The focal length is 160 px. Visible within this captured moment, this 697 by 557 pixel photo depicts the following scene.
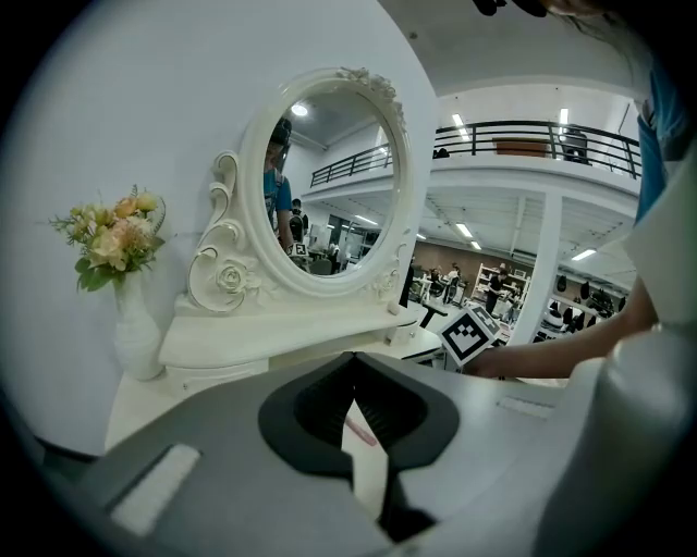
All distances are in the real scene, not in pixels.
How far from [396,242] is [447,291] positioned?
16.771 feet

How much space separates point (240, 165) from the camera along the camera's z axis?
23.4 centimetres

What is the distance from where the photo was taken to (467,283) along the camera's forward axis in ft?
15.194

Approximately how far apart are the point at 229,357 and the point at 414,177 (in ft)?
2.459

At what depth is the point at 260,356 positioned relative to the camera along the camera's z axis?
0.804 ft

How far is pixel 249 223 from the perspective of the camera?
0.279 m

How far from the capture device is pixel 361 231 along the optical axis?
398.2 centimetres

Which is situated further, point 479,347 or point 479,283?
point 479,283

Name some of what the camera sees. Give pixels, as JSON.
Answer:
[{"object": "pink pencil", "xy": [362, 433]}]

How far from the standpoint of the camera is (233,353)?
0.223 metres

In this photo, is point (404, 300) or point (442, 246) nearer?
point (404, 300)

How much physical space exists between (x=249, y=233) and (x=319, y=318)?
0.265 meters

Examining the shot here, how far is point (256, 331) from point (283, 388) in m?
0.292

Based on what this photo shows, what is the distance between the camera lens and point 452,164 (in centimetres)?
202.6

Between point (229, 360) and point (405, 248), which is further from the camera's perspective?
point (405, 248)

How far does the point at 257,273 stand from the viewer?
327 mm

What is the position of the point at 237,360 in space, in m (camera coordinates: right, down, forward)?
(-0.180, 0.137, 0.216)

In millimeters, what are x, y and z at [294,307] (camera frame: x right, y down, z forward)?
(-143, 83, 404)
